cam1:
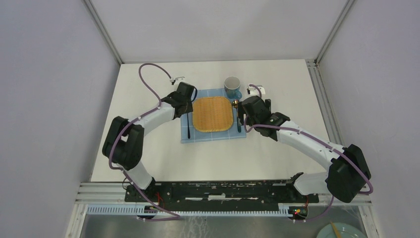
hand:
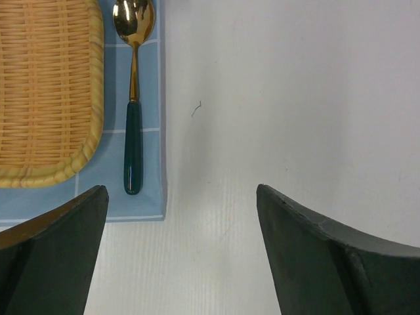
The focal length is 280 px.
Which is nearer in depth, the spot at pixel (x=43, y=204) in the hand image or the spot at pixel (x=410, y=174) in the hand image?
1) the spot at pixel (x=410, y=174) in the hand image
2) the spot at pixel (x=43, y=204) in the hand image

2) the spot at pixel (x=43, y=204) in the hand image

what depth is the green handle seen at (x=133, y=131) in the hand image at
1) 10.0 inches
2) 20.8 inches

1) 10.0 inches

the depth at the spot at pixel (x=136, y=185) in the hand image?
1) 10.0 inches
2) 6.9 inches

1) 10.0 inches

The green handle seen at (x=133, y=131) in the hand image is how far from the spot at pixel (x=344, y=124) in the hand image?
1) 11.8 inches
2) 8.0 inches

2) 8.0 inches

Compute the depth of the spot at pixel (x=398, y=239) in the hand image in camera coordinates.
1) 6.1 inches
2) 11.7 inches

2) 11.7 inches

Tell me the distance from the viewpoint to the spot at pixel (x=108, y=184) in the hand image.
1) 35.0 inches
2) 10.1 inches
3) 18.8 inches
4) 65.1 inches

2) 10.1 inches

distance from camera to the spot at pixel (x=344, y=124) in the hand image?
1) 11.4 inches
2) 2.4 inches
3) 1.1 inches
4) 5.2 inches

1) 11.4 inches

